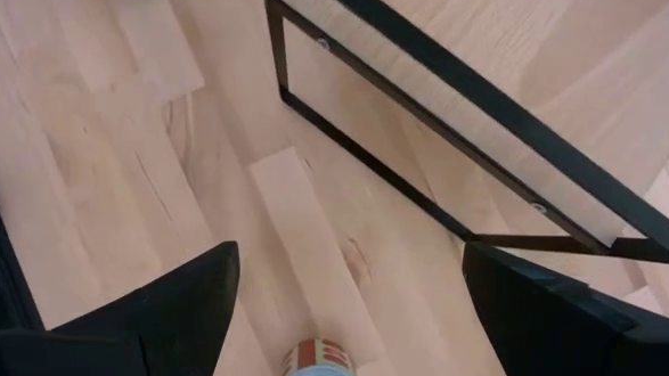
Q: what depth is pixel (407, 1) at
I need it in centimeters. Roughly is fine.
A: I'd say 18 cm.
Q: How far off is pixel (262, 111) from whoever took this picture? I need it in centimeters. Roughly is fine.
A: Its depth is about 31 cm.
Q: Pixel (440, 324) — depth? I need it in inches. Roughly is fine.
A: Estimated at 12 in.
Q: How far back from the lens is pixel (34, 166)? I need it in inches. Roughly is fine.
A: Depth: 12 in.
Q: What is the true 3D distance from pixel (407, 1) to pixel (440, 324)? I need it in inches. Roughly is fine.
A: Roughly 10 in in a straight line.
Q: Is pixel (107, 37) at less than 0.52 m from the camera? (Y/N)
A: Y
